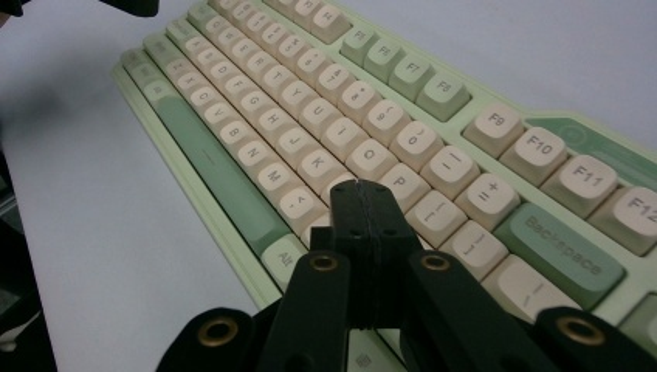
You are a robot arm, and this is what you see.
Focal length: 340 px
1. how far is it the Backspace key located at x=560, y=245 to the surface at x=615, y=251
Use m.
0.020 m.
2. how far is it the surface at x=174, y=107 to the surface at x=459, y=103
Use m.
0.154 m.
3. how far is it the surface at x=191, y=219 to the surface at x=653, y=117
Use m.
0.243 m.
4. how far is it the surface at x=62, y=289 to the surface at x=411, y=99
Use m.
0.208 m.
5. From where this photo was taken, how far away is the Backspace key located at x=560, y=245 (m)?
0.112 m.
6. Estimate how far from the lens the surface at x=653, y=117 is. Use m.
0.166 m.
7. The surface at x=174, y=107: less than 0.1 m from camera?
No.
